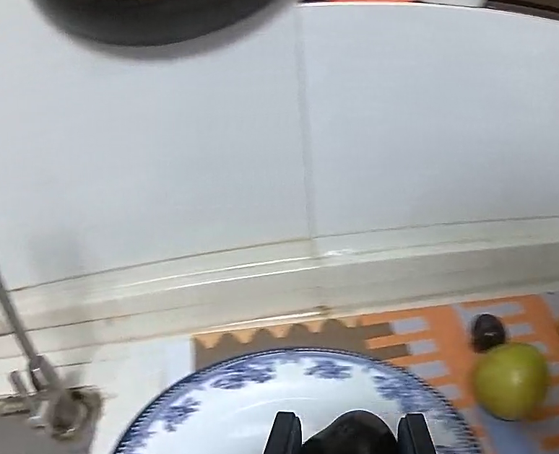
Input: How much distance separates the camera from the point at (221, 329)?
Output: That's 13.8 inches.
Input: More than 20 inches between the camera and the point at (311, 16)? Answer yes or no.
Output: no
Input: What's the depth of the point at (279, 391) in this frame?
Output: Approximately 10.9 inches.
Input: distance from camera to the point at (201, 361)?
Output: About 12.5 inches from the camera.
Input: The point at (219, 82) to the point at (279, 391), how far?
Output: About 8.5 inches apart.
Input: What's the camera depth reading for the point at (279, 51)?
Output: Close to 11.7 inches.
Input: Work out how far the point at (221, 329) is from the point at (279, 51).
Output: I'd say 8.5 inches.
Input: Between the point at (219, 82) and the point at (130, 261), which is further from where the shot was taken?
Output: That's the point at (130, 261).
